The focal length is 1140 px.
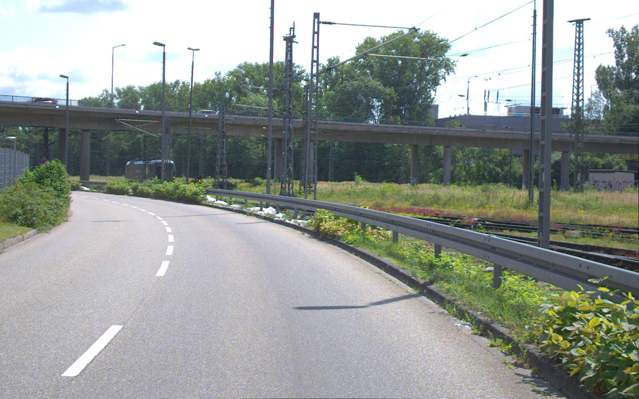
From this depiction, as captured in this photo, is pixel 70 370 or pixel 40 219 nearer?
pixel 70 370

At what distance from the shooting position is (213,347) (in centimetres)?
1019

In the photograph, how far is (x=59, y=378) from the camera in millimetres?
8654

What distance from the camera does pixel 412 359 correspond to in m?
9.53

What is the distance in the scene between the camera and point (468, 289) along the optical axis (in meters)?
13.4

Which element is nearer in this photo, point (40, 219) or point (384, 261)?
point (384, 261)

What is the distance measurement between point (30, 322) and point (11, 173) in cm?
2688

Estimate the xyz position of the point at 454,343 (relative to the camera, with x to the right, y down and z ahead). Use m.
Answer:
(1.26, 1.35, 10.48)

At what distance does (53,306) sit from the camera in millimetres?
13197

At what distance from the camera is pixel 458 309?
12.6m

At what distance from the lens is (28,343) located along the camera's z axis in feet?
34.1

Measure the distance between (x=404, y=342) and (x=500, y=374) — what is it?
69.3 inches

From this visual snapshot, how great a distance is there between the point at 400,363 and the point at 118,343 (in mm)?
2717

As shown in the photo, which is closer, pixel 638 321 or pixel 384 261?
pixel 638 321

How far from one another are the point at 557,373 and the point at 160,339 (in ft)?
13.0

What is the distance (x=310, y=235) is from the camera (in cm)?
2813

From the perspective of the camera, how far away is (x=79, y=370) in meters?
9.05

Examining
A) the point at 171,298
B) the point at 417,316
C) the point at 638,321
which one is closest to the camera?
the point at 638,321

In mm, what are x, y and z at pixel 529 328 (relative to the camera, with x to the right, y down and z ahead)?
(1923, 1203, 10355)

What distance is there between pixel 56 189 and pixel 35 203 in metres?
3.70

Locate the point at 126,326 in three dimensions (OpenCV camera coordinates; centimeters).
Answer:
(-194, 133, 1163)

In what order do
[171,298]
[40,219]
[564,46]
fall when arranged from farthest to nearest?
[40,219] > [564,46] > [171,298]

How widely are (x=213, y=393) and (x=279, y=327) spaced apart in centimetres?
346
